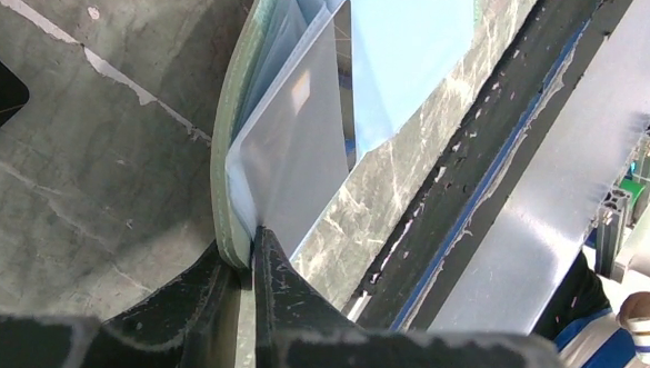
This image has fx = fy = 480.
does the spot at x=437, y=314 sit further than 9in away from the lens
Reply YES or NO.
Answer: YES
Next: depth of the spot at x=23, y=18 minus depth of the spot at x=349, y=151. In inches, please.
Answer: -3.2in
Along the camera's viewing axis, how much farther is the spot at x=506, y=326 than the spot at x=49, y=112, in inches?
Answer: 18.6in
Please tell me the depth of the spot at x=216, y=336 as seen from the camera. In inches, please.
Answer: 3.2in
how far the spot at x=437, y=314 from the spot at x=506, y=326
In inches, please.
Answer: 10.1in
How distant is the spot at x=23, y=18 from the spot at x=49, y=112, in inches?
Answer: 0.9in
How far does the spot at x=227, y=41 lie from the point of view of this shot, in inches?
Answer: 5.4in
